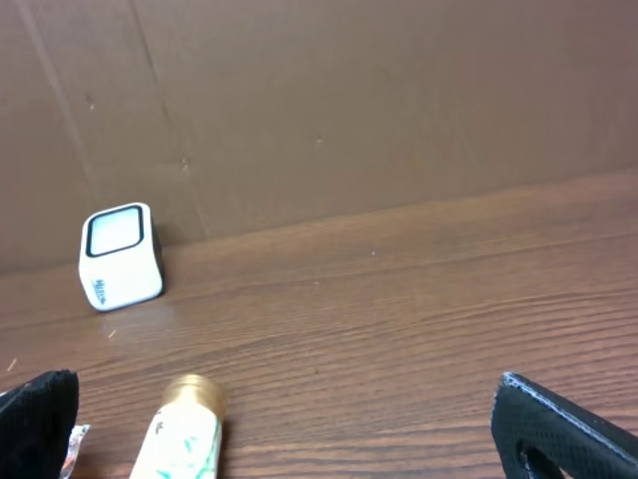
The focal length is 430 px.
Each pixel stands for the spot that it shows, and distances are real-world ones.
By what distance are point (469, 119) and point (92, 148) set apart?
53.0cm

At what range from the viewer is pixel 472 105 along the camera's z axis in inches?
23.35

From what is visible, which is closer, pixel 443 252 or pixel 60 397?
pixel 60 397

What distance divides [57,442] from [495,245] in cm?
49.0

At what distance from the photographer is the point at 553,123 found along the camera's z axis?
1.997 ft

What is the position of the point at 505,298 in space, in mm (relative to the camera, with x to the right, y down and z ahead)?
(173, 55, 417)

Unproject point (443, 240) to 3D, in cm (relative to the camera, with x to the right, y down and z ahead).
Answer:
(14.9, 0.1, 53.6)

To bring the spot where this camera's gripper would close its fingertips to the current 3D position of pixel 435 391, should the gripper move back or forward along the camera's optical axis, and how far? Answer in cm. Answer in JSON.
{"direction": "forward", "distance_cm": 23.5}

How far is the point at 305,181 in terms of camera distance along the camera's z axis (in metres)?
0.628

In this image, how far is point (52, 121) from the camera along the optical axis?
1.884 ft

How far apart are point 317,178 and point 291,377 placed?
334 mm

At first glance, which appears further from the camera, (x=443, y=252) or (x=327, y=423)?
(x=443, y=252)

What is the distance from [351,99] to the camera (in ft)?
1.908

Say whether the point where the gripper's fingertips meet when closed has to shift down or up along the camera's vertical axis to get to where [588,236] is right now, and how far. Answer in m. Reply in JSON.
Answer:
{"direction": "up", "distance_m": 0.038}

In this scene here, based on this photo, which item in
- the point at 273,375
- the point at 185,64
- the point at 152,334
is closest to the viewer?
the point at 273,375

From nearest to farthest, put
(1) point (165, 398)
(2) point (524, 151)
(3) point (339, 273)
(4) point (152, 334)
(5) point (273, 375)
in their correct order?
(1) point (165, 398) < (5) point (273, 375) < (4) point (152, 334) < (3) point (339, 273) < (2) point (524, 151)

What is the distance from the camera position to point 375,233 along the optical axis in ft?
1.902

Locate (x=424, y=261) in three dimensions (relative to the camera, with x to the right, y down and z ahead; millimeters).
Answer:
(118, 25, 498)

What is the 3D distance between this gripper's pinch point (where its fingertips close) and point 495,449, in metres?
0.242

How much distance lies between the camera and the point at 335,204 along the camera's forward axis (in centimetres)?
64.5

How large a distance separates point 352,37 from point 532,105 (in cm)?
25.7

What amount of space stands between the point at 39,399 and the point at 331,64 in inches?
21.74

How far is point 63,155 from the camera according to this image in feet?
1.953

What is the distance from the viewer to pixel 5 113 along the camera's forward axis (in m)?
0.566

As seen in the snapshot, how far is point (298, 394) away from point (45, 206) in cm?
52.2

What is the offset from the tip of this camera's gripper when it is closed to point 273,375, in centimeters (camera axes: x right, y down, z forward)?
(-3.1, 8.3, 27.4)

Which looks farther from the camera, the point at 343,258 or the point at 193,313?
the point at 343,258
